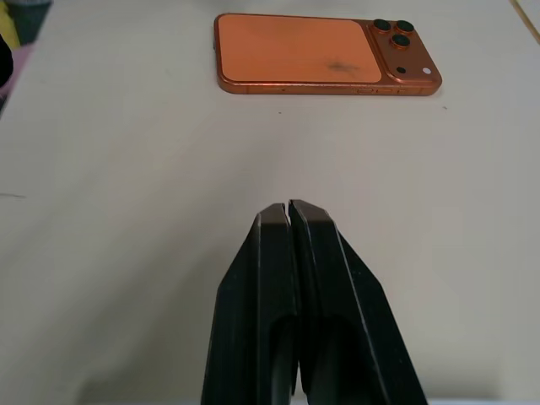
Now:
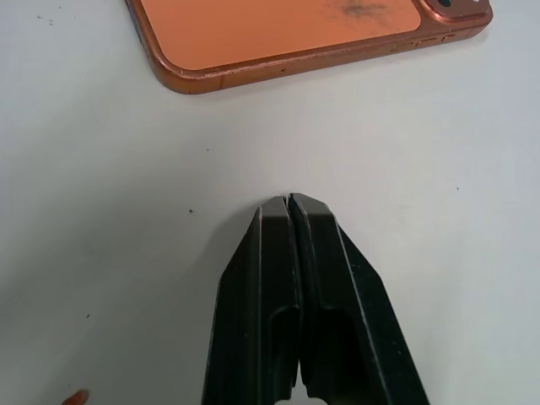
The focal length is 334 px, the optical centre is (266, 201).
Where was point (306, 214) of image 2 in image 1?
on the gripper
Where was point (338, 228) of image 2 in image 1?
on the gripper
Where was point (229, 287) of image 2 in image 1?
on the gripper
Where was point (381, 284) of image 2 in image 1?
on the gripper
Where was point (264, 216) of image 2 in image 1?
on the gripper
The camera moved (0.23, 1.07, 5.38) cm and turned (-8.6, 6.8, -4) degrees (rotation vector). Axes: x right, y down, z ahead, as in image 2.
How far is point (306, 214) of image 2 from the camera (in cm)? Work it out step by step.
In image 1: it moves with the camera, so can't triangulate
Depth ≈ 7.6 cm
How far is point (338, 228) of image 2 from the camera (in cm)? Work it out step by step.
In image 1: it moves with the camera, so can't triangulate
Depth ≈ 7.4 cm
